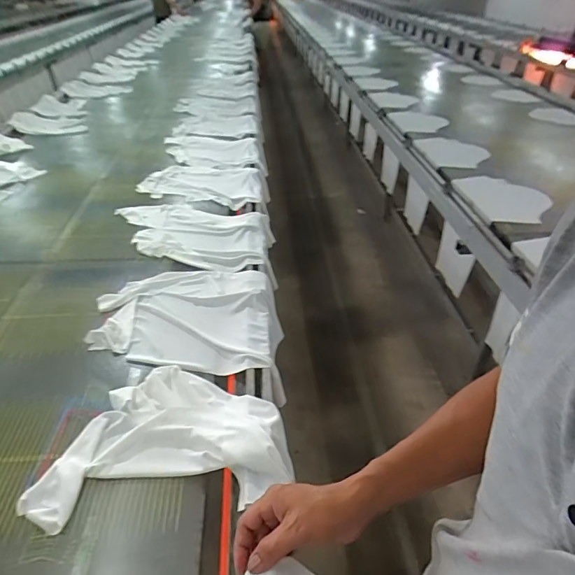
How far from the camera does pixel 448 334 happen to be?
2113 millimetres

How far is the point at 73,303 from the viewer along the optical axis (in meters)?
1.074

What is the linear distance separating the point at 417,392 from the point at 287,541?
1.596 meters

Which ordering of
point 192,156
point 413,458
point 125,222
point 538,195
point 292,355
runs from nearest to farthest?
point 413,458 < point 125,222 < point 538,195 < point 192,156 < point 292,355

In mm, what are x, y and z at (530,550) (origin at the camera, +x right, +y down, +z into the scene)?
(148, 160, 255)

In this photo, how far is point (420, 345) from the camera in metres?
2.071

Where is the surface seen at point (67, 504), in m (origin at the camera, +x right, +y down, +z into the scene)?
(-0.360, 0.356, 0.686)

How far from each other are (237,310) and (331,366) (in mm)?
972

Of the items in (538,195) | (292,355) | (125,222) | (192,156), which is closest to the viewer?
(125,222)

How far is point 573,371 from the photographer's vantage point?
239 mm

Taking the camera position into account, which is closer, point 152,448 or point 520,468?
point 520,468

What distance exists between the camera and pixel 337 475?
62.86 inches

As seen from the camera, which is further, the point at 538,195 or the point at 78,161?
the point at 78,161

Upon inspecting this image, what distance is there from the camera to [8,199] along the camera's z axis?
5.080 ft

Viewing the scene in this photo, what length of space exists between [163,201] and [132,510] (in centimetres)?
111.2

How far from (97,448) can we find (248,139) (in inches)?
63.03

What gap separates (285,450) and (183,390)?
0.250 meters

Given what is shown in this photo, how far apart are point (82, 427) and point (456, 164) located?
176.5cm

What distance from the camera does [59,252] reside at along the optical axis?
1.244 metres

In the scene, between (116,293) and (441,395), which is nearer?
(116,293)

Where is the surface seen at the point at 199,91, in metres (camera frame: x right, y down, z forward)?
(-0.561, -1.244, 2.658)

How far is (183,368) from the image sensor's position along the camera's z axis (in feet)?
3.019

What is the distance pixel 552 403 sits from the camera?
0.245m
